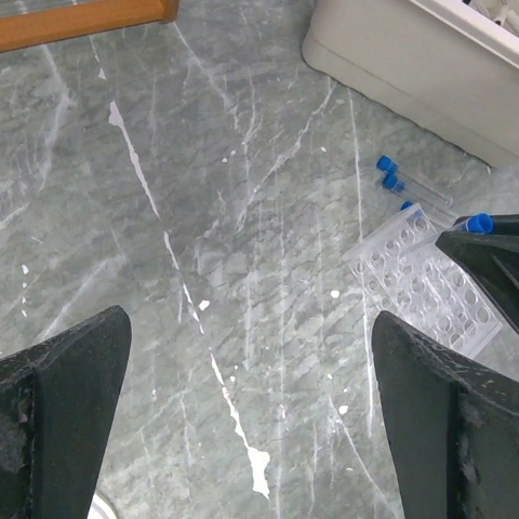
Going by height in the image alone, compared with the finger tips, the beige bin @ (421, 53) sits higher.
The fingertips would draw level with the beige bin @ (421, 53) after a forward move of 27.2 centimetres.
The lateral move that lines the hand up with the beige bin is 12.1 centimetres right.
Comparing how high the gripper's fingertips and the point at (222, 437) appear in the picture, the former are higher.
